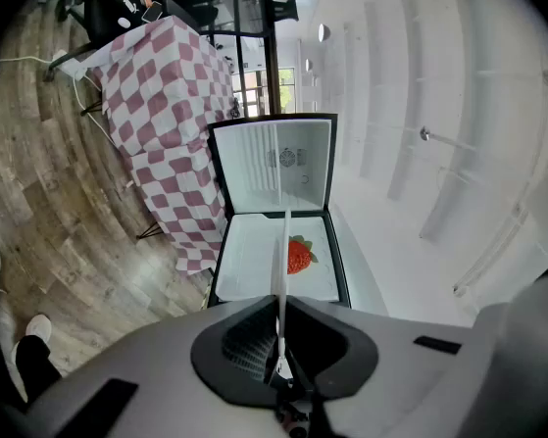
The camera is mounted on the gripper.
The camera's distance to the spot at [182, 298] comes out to 1299 millimeters.
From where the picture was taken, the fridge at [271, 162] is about 730 millimeters away.
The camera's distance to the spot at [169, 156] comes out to 426 millimeters.
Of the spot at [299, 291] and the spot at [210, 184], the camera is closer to the spot at [299, 291].
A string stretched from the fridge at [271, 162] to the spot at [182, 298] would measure 1564 millimeters.
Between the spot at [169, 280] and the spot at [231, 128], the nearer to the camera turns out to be the spot at [231, 128].
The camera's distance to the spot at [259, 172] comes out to 767 millimeters.
